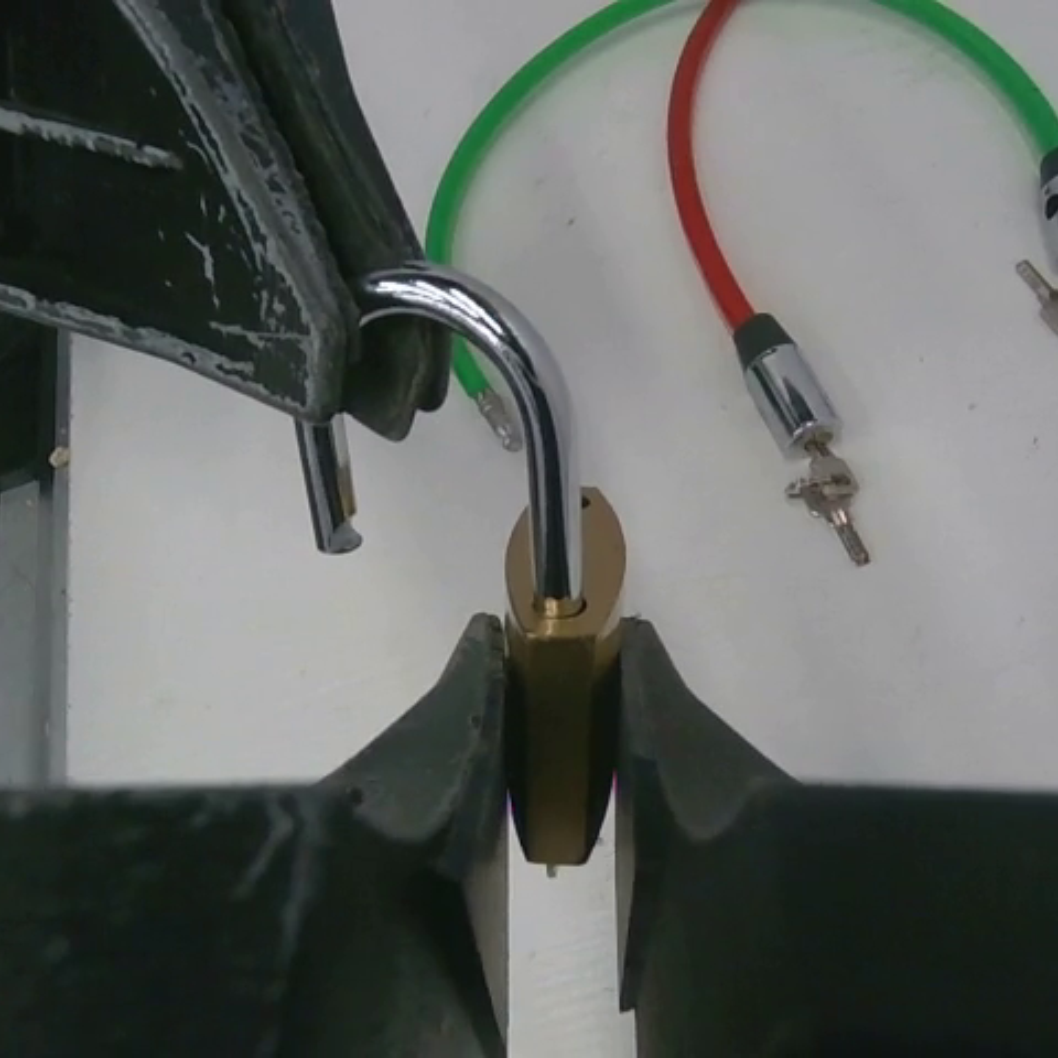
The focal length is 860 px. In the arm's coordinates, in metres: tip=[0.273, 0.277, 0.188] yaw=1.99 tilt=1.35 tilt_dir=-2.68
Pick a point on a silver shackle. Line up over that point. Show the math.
Silver shackle: at (433, 292)
Spot straight below the gripper: (568, 636)
Error right in the image ≈ -0.003 m
Error up in the image ≈ 0.018 m
Image right, in the arm's axes = (cos(yaw), sin(yaw)) = (cos(1.99), sin(1.99)) = (-0.407, 0.913)
Image up, in the arm's axes = (-sin(yaw), cos(yaw)) = (-0.913, -0.407)
Move = error right × image right + error up × image up = -0.003 × (-0.407, 0.913) + 0.018 × (-0.913, -0.407) = (-0.015, -0.010) m
Target = tip + move = (0.273, 0.277) + (-0.015, -0.010) = (0.258, 0.267) m
Distance to move = √((-0.015)² + (-0.010)²) = 0.018 m
Lined up to begin with (within 0.02 m)? 0.018 < 0.02, so yes
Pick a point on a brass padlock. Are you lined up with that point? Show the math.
Brass padlock: at (565, 640)
Spot straight below the gripper: (568, 636)
Error right in the image ≈ 0.007 m
Error up in the image ≈ -0.015 m
Image right, in the arm's axes = (cos(yaw), sin(yaw)) = (cos(1.99), sin(1.99)) = (-0.407, 0.913)
Image up, in the arm's axes = (-sin(yaw), cos(yaw)) = (-0.913, -0.407)
Move = error right × image right + error up × image up = 0.007 × (-0.407, 0.913) + (-0.015) × (-0.913, -0.407) = (0.011, 0.012) m
Target = tip + move = (0.273, 0.277) + (0.011, 0.012) = (0.284, 0.289) m
Distance to move = √(0.011² + 0.012²) = 0.016 m
Lined up (within 0.02 m)? 0.016 < 0.02, so yes
